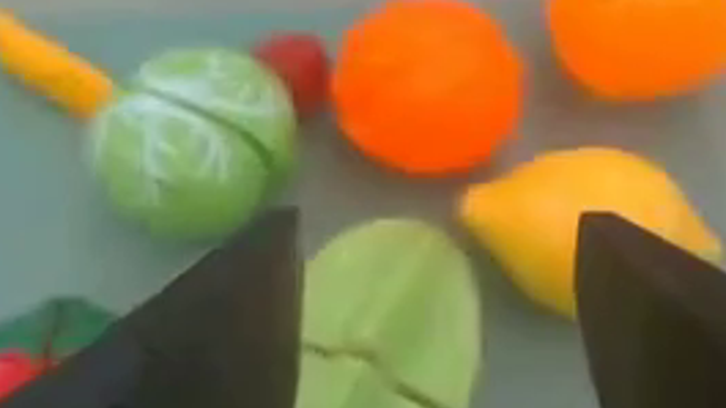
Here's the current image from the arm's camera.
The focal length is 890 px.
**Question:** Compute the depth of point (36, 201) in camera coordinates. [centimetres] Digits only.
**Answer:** 25.1

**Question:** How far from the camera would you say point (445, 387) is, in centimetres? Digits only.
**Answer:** 19.9

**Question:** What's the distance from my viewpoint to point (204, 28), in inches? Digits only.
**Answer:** 10.9

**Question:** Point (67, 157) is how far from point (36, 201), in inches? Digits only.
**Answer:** 0.6

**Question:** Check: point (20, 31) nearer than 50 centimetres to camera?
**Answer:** Yes

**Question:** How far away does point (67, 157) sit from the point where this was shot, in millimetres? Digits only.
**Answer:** 257

